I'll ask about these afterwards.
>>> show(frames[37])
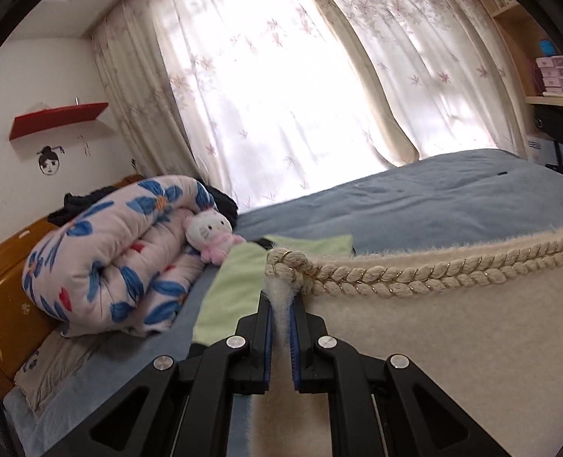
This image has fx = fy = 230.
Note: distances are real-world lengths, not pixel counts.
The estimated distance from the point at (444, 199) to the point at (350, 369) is 65.3 centimeters.
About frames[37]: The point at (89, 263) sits 37.3 centimeters from the camera.
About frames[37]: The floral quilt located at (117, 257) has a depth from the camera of 47.9 centimeters.
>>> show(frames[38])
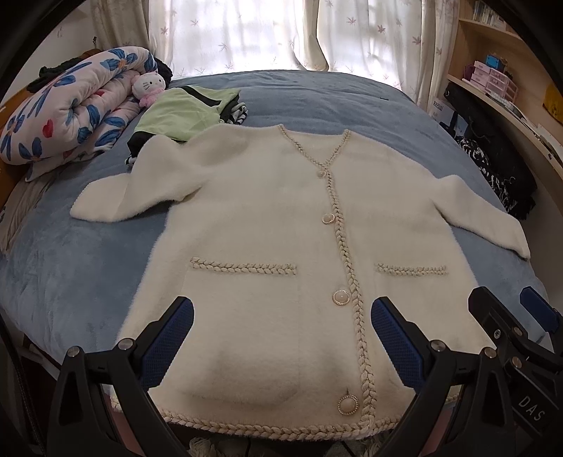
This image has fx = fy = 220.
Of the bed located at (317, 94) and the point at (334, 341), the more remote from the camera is the bed located at (317, 94).
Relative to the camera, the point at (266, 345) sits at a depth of 21.3 centimeters.
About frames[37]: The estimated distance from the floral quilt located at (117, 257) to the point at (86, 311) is 16.9 centimeters.
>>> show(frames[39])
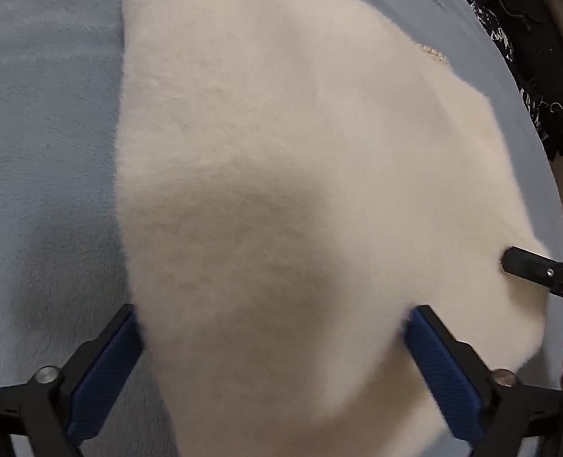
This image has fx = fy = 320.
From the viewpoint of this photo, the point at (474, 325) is 16.6 centimeters away.
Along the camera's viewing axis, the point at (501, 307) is 18.2 centimeters out.
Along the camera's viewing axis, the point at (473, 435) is 6.4 centimeters out.
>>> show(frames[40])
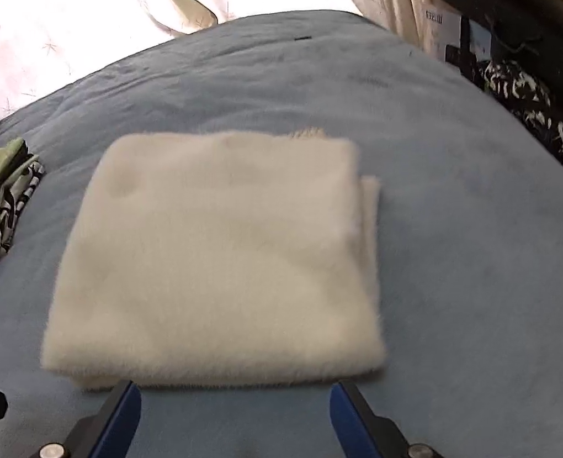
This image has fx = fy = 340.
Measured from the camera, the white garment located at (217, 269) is 22.6 centimeters away.
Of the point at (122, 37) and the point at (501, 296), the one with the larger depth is the point at (122, 37).
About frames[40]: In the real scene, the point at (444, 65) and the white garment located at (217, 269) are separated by 61.4 centimeters, point to point.
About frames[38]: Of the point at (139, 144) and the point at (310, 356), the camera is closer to the point at (310, 356).
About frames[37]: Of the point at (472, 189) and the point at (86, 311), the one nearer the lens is the point at (86, 311).
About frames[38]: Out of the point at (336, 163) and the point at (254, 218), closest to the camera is the point at (254, 218).
